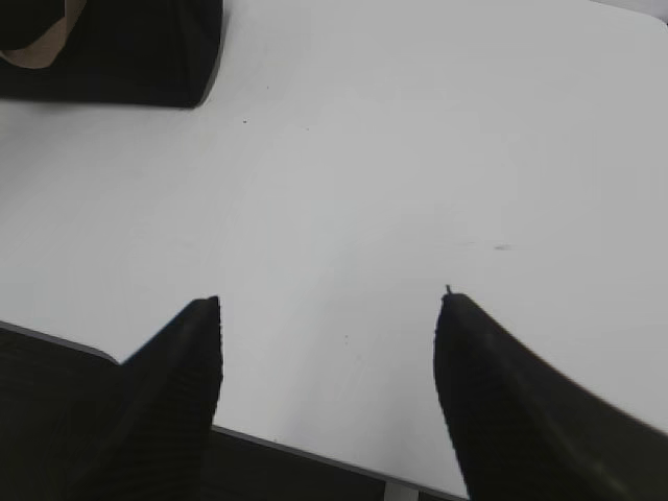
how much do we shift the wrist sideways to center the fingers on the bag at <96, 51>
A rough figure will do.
Left: 18 cm
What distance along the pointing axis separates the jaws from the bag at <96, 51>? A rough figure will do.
33 cm
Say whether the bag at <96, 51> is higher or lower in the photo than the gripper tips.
Higher
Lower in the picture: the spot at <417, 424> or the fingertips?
The spot at <417, 424>
